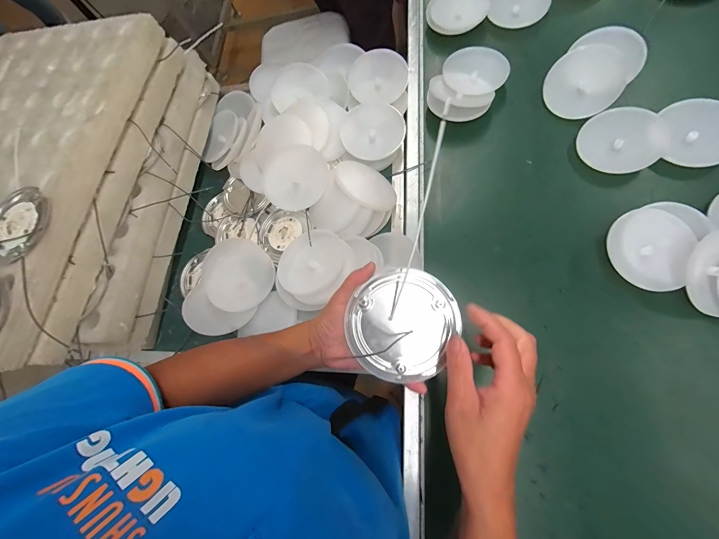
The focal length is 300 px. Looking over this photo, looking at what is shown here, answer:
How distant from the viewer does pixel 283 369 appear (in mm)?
321

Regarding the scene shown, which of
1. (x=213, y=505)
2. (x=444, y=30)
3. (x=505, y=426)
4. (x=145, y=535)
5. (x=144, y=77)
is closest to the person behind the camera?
(x=145, y=535)

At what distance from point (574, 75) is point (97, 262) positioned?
0.81m

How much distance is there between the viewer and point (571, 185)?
1.595ft

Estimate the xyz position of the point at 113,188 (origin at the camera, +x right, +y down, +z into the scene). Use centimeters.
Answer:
(-37.0, -12.3, 45.7)

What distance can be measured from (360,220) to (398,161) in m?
0.15

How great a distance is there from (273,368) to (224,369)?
0.05 m

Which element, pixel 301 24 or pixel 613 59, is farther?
pixel 301 24

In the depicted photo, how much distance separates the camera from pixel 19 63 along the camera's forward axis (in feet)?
1.76

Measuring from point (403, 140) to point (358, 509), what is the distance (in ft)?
1.71

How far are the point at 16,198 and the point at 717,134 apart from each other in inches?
38.77

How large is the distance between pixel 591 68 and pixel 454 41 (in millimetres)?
255

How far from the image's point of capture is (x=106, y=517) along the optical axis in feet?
0.52

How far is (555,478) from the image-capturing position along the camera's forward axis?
376 mm

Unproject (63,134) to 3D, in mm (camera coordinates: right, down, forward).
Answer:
(-426, -193, 436)

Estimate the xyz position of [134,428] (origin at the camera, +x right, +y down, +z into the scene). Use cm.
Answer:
(-15.6, 11.0, 21.0)

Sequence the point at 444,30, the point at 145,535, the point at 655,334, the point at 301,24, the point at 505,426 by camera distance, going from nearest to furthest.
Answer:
the point at 145,535, the point at 505,426, the point at 655,334, the point at 444,30, the point at 301,24

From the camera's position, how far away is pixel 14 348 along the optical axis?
36.4 cm

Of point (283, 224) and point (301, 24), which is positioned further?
point (301, 24)

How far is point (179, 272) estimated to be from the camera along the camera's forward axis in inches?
22.69

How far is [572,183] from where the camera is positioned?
48.7 centimetres

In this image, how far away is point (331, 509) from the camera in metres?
0.21

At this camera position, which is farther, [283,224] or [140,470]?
[283,224]
